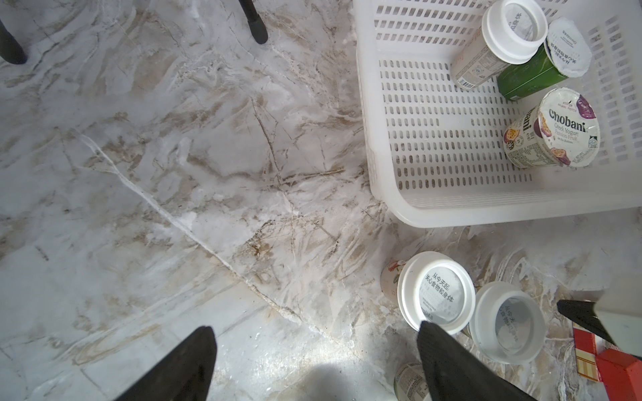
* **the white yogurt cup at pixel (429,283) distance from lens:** 20 centimeters
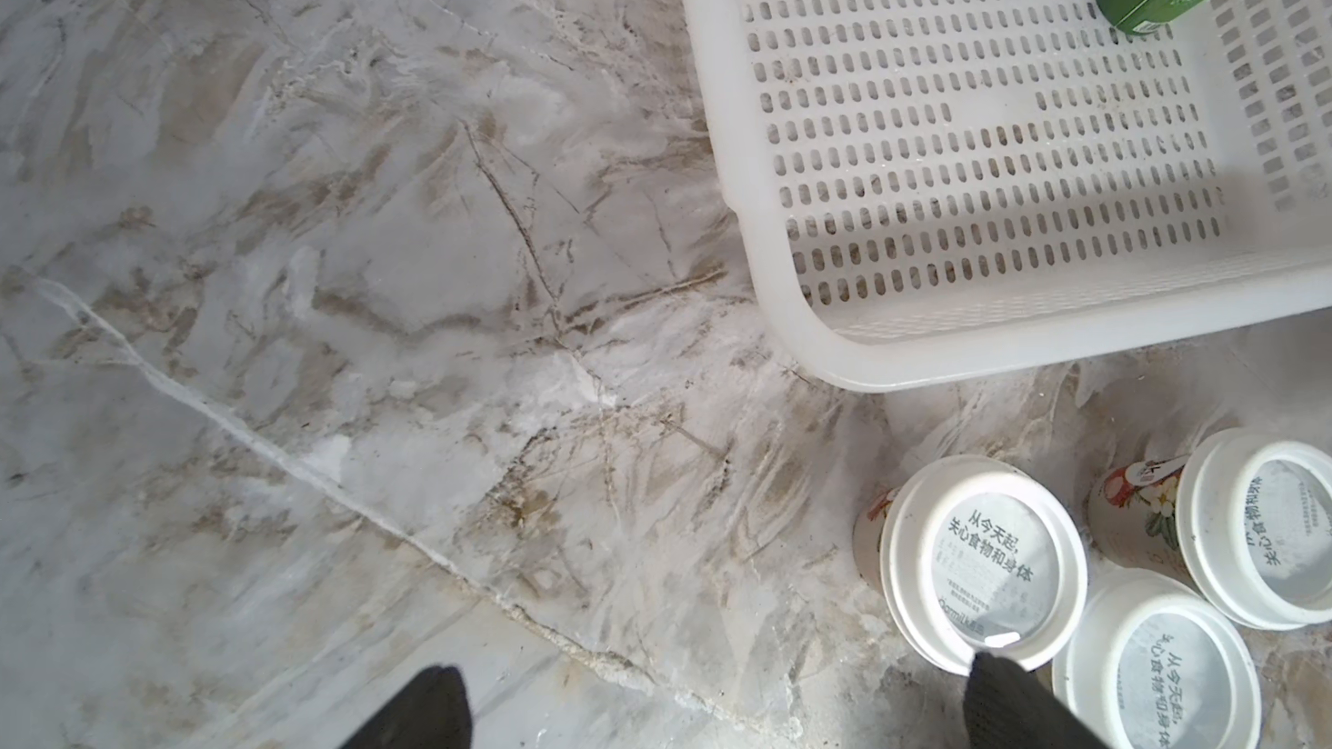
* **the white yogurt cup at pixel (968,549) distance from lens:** 22 centimeters
